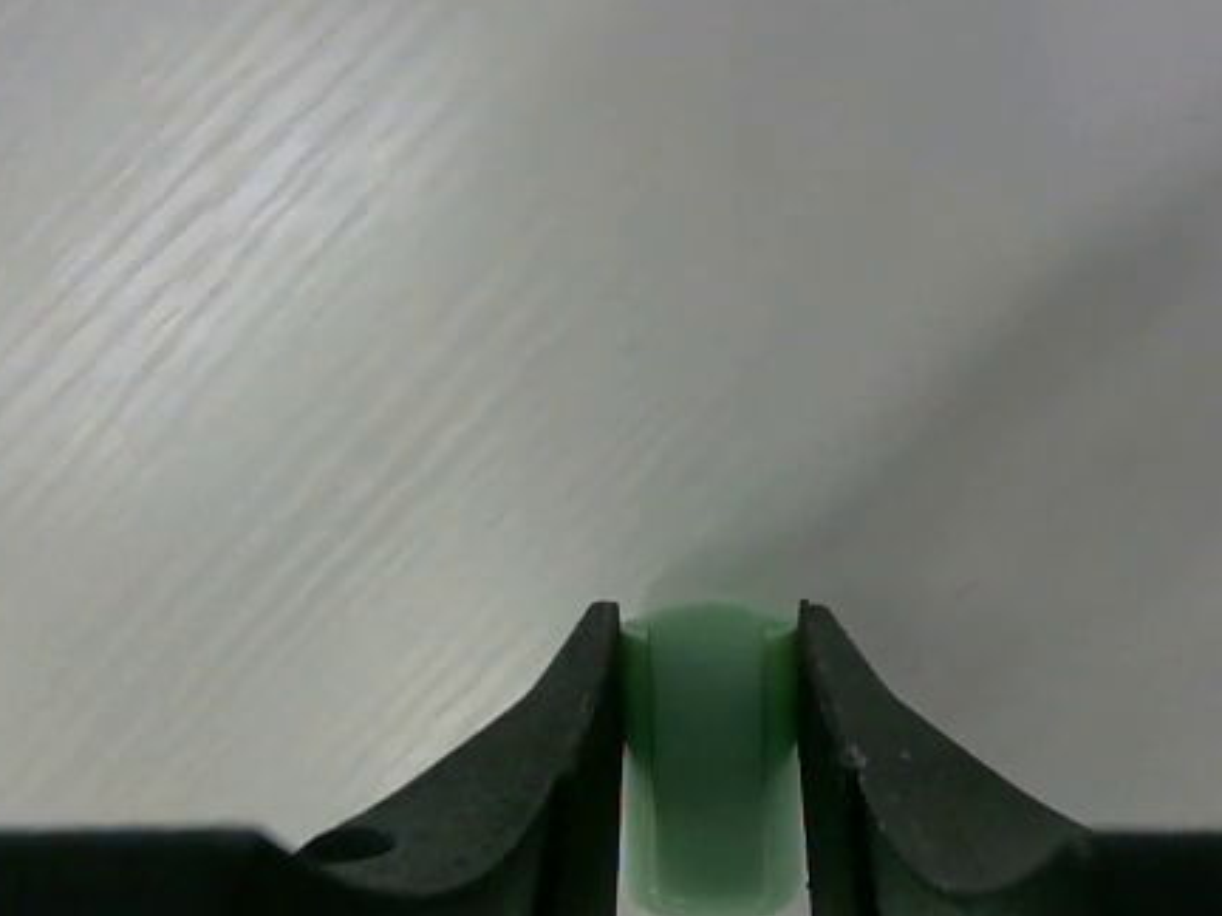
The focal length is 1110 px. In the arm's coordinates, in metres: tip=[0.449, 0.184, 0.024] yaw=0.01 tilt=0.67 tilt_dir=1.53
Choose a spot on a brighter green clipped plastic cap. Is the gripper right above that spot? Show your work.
Brighter green clipped plastic cap: at (714, 846)
Spot straight below the gripper: (710, 643)
Gap right in the image ≈ 0.000 m
Gap up in the image ≈ -0.022 m
Image right, in the arm's axes = (cos(yaw), sin(yaw)) = (cos(0.01), sin(0.01)) = (1.000, 0.010)
Image up, in the arm's axes = (-sin(yaw), cos(yaw)) = (-0.010, 1.000)
Move = gap right × image right + gap up × image up = 0.000 × (1.000, 0.010) + (-0.022) × (-0.010, 1.000) = (0.000, -0.022) m
Target = tip + move = (0.449, 0.184) + (0.000, -0.022) = (0.449, 0.162) m
Length of the move = √(0.000² + (-0.022)²) = 0.022 m
Lined up (within 0.02 m)? 0.022 ≥ 0.02, so no
